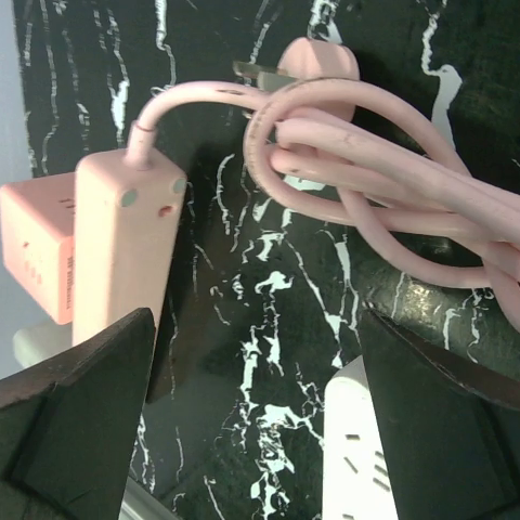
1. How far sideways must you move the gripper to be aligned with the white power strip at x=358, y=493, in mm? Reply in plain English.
I need to move sideways to line up with the white power strip at x=358, y=493, and the move is 40 mm to the right.
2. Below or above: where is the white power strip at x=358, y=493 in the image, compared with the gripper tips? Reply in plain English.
In the image, the white power strip at x=358, y=493 is below the gripper tips.
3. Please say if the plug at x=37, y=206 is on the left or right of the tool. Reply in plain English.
The lateral correction needed for the plug at x=37, y=206 is to the left.
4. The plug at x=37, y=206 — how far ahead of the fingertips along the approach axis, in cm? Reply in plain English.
The plug at x=37, y=206 lies ahead of the gripper tips, along the gripper axis, by 8.5 cm.
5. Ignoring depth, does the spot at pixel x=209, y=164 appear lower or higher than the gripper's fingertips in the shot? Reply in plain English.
The spot at pixel x=209, y=164 is higher in the shot.
